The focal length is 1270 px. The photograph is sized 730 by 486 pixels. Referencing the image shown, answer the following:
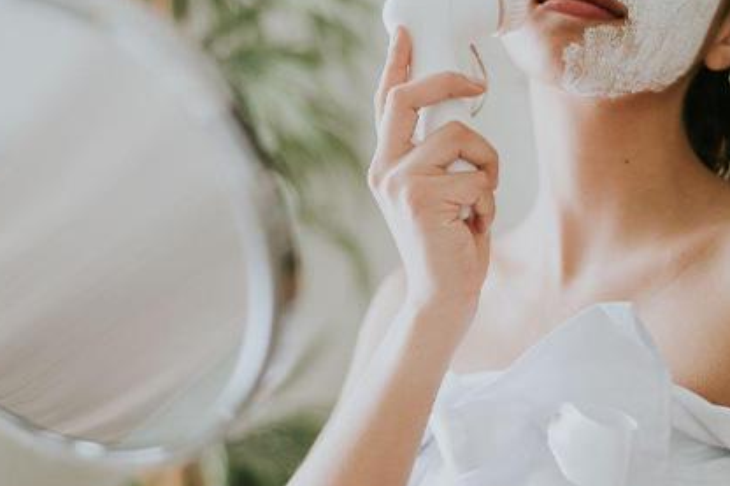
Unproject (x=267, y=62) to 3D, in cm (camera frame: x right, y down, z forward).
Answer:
(-14, -26, 182)

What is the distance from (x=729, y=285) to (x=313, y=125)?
92 centimetres

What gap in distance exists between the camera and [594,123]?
1099 mm

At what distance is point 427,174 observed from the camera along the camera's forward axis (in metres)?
0.76

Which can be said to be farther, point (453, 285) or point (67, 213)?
point (453, 285)

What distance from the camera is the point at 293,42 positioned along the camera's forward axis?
1.94m

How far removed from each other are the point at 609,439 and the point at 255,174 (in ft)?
1.46

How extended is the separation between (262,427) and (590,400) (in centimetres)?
103

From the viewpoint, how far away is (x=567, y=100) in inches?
43.0

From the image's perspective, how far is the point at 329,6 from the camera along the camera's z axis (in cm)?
193

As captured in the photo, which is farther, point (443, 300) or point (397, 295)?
point (397, 295)

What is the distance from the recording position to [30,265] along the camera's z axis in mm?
508

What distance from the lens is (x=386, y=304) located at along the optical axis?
1.17 m

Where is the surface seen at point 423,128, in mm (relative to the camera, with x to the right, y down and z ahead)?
(37, -72, 794)

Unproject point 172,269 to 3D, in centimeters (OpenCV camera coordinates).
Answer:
(-7, 1, 49)

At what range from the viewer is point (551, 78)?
3.45ft

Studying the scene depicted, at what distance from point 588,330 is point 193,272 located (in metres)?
0.43

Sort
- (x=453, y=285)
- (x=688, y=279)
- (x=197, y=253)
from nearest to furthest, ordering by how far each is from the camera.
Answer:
1. (x=197, y=253)
2. (x=453, y=285)
3. (x=688, y=279)

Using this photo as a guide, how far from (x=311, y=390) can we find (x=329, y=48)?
0.55 m

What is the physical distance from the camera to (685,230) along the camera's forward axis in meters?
1.07

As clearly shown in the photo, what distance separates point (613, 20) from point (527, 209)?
0.46 metres

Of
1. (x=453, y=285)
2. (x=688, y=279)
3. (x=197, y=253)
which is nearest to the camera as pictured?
(x=197, y=253)

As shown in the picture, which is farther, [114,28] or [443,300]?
[443,300]
